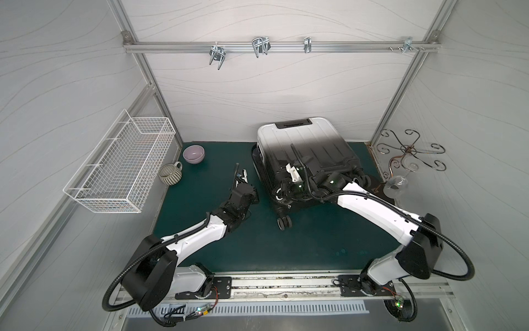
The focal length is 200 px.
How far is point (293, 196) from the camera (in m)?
0.68
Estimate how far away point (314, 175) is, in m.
0.59
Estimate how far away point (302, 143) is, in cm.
93.8
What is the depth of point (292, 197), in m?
0.69
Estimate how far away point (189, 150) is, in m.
1.12
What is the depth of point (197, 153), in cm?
113.9
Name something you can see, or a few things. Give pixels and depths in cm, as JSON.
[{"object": "purple ceramic bowl", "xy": [193, 154], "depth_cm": 114.0}]
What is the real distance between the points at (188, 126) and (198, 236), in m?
0.81
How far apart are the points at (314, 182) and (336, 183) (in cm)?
6.5
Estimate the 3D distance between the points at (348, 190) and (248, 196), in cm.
30.3
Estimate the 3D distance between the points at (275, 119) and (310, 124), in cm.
22.1
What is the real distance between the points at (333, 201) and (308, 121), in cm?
60.1
